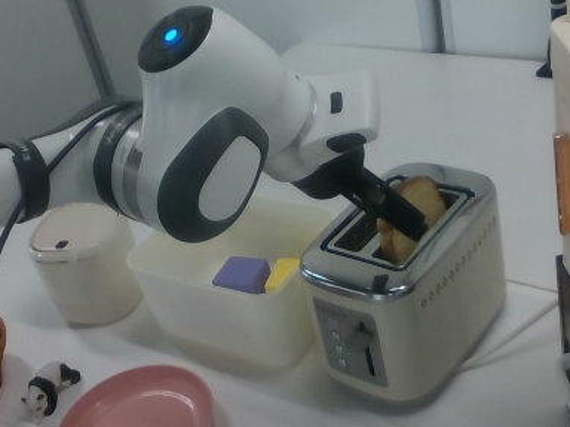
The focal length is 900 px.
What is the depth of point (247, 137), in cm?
70.2
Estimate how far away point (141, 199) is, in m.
0.705
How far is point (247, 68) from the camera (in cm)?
70.0
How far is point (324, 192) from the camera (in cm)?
82.9
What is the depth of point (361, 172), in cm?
83.4
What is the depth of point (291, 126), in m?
0.750
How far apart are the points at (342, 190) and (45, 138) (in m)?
0.270
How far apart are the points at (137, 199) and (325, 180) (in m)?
0.189
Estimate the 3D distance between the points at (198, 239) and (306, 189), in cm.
14.6
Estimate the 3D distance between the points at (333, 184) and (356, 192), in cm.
3.0
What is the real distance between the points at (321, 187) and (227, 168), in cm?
15.1
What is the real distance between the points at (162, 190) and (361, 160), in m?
0.222
